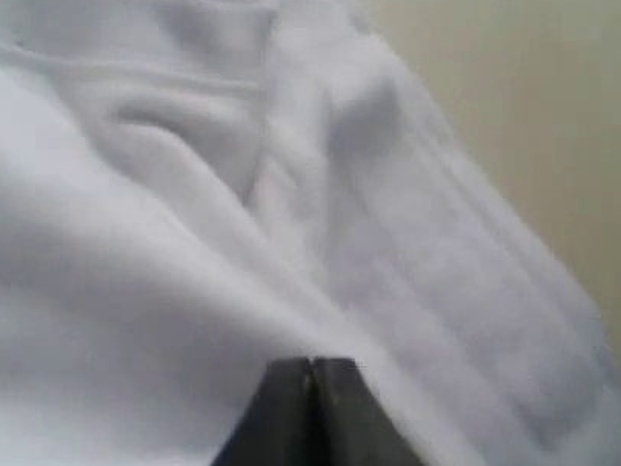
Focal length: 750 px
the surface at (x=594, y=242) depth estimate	19.9 centimetres
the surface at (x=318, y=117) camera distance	19.0 centimetres
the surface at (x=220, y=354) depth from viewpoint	16.6 centimetres
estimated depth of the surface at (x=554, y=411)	18.2 centimetres
